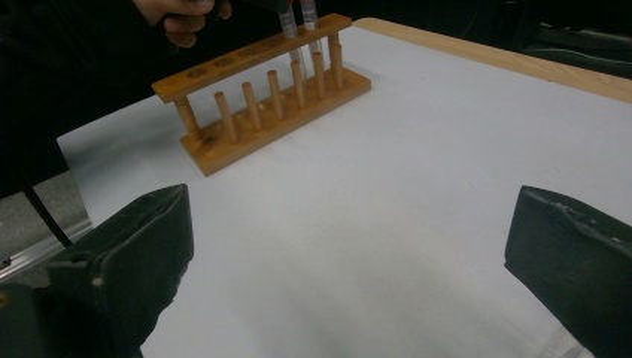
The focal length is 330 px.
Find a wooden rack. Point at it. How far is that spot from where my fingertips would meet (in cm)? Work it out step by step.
Where the fingertips would meet: pixel (341, 197), depth ~ 11.2 cm
Wooden rack: pixel (218, 143), depth ~ 35.6 cm
Forward = object depth - fingertip depth = 35.6 - 11.2 = 24.4 cm
Right of the fingertips ~ -11.6 cm
Down from the fingertips ~ -4.5 cm
Straight-line distance = sqrt(forward**2 + right**2 + down**2) = sqrt(24.4**2 + (-11.6)**2 + (-4.5)**2) = 27.4 cm
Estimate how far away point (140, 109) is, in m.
0.467
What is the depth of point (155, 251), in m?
0.070
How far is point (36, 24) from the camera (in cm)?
27.3
